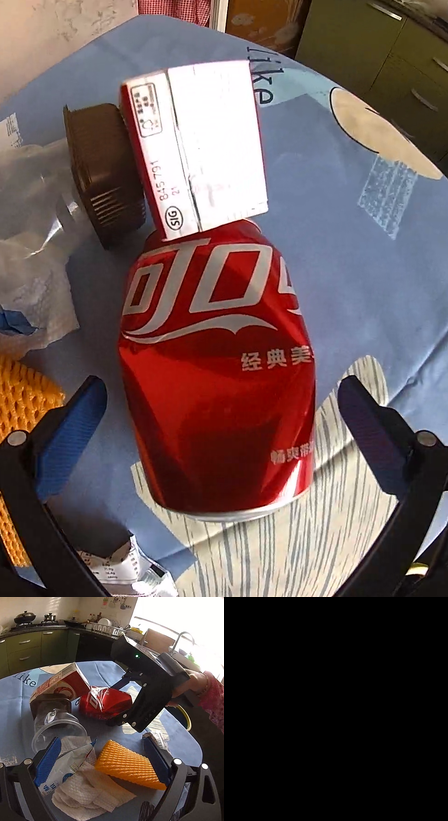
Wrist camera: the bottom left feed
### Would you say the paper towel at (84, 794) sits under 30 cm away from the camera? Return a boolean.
True

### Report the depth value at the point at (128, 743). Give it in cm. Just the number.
22.6

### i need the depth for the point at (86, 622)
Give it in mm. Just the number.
1205

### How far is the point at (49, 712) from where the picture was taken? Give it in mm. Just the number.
145

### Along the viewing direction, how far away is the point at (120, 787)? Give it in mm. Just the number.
149

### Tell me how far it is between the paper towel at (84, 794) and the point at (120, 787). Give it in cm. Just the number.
6.3

